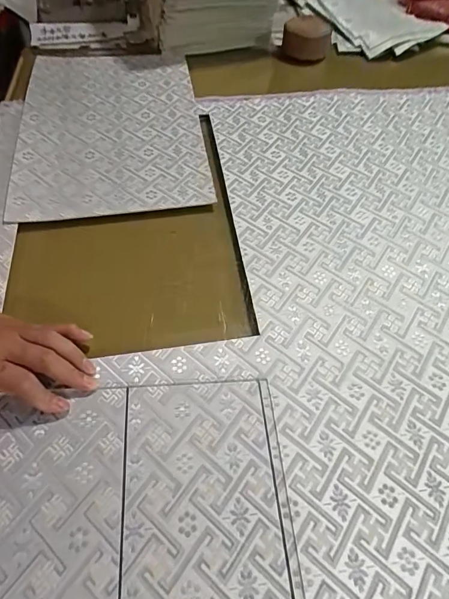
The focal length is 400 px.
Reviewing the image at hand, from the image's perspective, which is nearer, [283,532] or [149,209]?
[283,532]

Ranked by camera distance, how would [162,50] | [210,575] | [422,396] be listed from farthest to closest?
1. [162,50]
2. [422,396]
3. [210,575]

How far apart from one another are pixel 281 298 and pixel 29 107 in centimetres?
49.9

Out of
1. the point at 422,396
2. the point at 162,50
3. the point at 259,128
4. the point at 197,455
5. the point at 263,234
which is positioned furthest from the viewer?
the point at 162,50

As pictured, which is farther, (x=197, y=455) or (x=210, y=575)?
(x=197, y=455)

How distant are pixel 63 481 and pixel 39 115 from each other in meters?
0.546

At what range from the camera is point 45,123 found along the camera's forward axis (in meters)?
0.611

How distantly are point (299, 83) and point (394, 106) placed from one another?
0.234 m

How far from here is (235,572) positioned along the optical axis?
301 millimetres

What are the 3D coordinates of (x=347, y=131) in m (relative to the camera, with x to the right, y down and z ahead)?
(0.193, -0.263, 0.631)

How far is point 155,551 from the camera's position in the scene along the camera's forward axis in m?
0.307

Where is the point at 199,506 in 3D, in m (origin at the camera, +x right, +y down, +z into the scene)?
(-0.020, 0.168, 0.326)

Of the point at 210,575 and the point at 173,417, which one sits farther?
the point at 173,417

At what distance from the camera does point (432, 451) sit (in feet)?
1.178

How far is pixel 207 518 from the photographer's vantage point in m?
0.322

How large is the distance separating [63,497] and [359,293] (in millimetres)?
355

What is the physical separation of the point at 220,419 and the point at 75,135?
468 mm

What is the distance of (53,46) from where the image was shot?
0.807 m

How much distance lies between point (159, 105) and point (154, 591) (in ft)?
2.099

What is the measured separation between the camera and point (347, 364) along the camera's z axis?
1.326ft

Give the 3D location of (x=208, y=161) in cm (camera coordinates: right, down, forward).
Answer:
(-2.3, -19.8, 57.8)

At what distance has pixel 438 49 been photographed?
2.724 feet

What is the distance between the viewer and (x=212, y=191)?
54.4 cm
